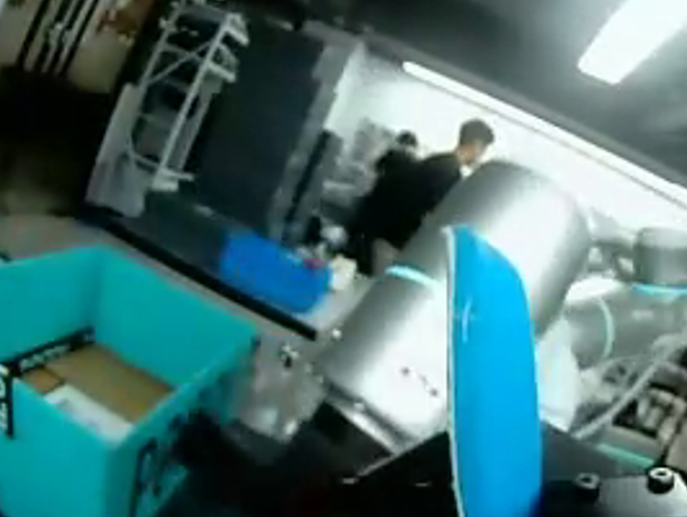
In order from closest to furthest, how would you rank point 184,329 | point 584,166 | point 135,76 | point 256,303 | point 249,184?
point 184,329 → point 256,303 → point 249,184 → point 135,76 → point 584,166

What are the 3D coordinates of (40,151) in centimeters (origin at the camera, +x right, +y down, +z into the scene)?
(-251.1, -78.3, 385.7)

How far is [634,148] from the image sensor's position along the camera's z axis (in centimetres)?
401.2

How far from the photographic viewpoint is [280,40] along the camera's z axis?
6.313ft

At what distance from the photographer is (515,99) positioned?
4217 millimetres

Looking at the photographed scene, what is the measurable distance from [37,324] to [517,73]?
432.5 centimetres

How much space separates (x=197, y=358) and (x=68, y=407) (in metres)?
0.215

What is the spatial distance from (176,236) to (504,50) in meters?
3.545

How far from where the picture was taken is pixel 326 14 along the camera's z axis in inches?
180.72

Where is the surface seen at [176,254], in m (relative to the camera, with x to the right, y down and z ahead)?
(-0.523, -0.008, 1.647)

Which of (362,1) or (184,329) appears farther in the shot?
(362,1)

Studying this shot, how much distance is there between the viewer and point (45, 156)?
12.761 feet

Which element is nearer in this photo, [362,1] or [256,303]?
[256,303]

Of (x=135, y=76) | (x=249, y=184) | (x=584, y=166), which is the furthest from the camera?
(x=584, y=166)

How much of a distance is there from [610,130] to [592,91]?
0.366 meters

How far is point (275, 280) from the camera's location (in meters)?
1.690

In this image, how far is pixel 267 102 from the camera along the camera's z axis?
192.6 centimetres

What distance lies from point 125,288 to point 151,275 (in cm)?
5.1

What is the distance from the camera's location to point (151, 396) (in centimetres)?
76.4

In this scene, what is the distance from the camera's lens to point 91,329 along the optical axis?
0.812m

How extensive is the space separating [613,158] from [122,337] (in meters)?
4.279

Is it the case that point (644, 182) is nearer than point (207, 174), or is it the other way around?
point (207, 174)

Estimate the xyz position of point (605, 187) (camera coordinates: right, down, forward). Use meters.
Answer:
(2.174, -0.597, 4.165)
